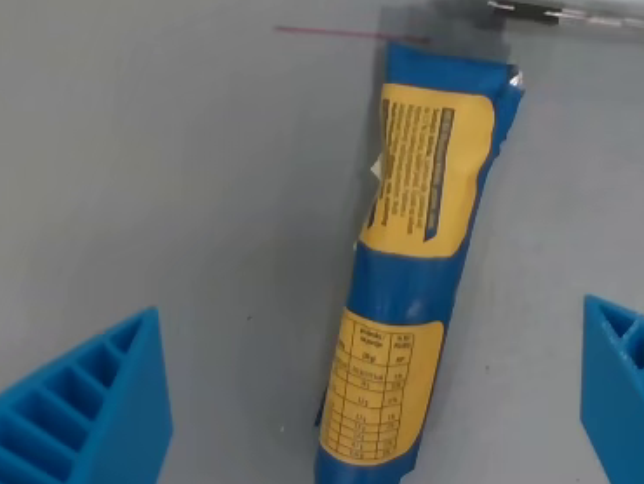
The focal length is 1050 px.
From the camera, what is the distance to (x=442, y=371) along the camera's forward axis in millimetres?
356

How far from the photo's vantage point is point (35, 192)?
33.6 centimetres

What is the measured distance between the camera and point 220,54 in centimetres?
31.8

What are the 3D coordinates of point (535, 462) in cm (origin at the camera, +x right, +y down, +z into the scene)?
(7.6, 7.9, 36.8)

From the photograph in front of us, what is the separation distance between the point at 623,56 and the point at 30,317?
20.5 cm

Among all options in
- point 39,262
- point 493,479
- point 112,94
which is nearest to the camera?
point 112,94

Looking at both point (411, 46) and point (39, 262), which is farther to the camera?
point (39, 262)

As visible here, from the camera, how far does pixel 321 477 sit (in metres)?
0.338

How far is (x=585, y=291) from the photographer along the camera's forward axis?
34.3 cm

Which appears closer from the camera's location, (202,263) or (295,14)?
(295,14)

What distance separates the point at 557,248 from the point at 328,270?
7.5 cm

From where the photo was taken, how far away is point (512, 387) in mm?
357

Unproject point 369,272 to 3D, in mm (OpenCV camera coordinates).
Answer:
(14, 9, 311)

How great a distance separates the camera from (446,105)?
0.965 feet

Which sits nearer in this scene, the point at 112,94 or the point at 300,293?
the point at 112,94

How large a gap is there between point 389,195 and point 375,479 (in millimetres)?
93

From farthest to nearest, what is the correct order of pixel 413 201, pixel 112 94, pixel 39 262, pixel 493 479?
pixel 493 479
pixel 39 262
pixel 112 94
pixel 413 201

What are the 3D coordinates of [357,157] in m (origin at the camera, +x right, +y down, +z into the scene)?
(0.011, -0.026, 0.328)

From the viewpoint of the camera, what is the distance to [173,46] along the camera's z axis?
318 millimetres

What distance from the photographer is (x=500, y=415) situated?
361 mm

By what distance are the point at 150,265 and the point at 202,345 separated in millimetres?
33

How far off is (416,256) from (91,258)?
0.108m

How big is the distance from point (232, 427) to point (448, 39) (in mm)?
151
